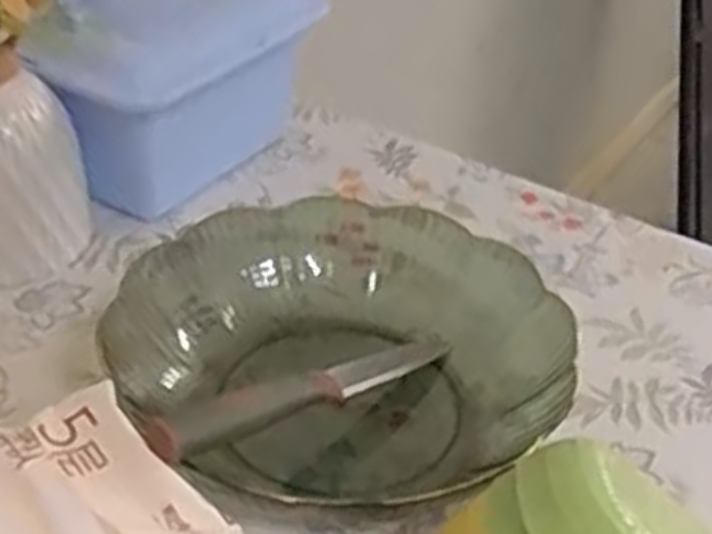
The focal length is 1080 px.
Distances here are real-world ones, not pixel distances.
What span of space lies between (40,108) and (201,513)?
0.307 metres

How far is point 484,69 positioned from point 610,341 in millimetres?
1108

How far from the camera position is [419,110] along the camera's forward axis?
1685 mm

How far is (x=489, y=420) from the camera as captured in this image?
1.909 ft

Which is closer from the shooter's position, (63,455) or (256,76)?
(63,455)

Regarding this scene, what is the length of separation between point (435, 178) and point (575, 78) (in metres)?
1.120

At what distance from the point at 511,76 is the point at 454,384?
1.204 meters

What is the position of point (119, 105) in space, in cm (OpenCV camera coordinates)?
(-14.4, -9.8, 66.9)

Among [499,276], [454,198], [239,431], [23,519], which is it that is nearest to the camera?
[23,519]

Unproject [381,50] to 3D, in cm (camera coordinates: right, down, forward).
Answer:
(3.8, -31.8, 160.1)

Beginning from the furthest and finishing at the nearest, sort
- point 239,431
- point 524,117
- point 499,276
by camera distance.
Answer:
point 524,117 > point 499,276 > point 239,431

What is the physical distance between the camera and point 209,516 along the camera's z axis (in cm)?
45.0

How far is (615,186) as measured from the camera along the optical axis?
231.3cm

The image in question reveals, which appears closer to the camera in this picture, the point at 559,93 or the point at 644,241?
the point at 644,241

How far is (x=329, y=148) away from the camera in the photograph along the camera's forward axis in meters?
0.828

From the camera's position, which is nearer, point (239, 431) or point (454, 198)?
point (239, 431)

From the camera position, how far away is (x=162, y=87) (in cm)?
67.3

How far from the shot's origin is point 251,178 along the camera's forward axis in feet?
2.572

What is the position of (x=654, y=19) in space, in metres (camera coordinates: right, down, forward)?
(0.578, -0.480, 2.072)

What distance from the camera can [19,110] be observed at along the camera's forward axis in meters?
0.642

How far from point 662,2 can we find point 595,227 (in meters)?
1.444

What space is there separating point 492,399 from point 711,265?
0.712ft

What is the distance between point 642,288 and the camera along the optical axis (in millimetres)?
700
